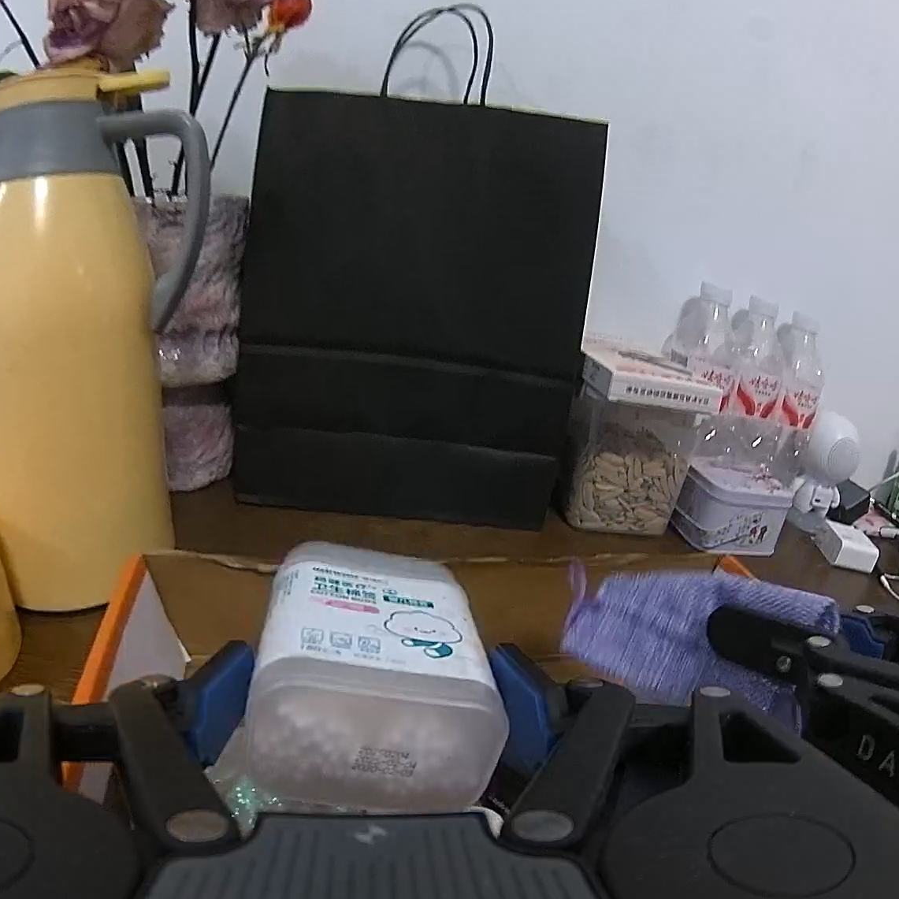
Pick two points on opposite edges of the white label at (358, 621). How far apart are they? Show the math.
Physical size ≈ 5.3 cm
Edges: (267, 614), (475, 630)
Size in the image = √((475 − 267)² + (630 − 614)²) = 209 px
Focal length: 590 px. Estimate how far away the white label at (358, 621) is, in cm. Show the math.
Depth = focal length × physical size / size in the image = 590 × 5.3 / 209 = 15.0 cm
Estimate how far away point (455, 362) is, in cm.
41.7
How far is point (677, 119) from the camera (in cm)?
40.2
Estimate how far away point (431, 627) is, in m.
0.144
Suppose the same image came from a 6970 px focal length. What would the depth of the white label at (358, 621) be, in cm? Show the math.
Depth = focal length × physical size / size in the image = 6970 × 5.3 / 209 = 176.8 cm
